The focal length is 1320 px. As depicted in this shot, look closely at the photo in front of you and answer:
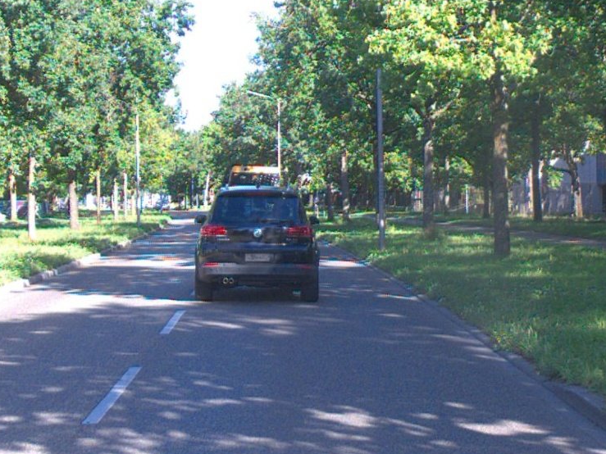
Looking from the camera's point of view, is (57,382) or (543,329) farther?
(543,329)

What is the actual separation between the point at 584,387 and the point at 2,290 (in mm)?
15491

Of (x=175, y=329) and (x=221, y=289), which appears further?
(x=221, y=289)

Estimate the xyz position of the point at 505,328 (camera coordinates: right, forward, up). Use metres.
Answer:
(2.21, 14.43, -1.05)

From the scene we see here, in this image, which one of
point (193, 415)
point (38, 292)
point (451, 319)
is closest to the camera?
point (193, 415)

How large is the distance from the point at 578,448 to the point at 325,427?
5.74ft

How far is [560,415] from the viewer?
9.59 meters

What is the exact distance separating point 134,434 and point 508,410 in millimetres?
2782

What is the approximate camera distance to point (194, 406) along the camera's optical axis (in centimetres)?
984

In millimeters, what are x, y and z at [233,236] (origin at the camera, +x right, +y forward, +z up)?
(-970, 18561, -128)

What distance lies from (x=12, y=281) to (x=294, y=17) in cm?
1849

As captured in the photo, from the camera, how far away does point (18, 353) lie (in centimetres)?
1387

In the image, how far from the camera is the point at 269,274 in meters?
18.4

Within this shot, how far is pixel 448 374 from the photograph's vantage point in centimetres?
1166

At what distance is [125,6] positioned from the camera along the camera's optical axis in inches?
2197

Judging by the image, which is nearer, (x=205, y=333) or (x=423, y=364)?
(x=423, y=364)

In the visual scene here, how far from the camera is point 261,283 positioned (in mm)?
18564

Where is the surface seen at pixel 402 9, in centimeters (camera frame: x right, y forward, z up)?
(183, 2418, 382)

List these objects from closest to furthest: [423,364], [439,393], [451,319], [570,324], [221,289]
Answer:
[439,393] → [423,364] → [570,324] → [451,319] → [221,289]

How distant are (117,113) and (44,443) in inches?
2015

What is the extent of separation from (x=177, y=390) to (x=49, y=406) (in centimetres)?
115

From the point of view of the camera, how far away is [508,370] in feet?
39.3

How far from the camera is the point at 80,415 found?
950cm
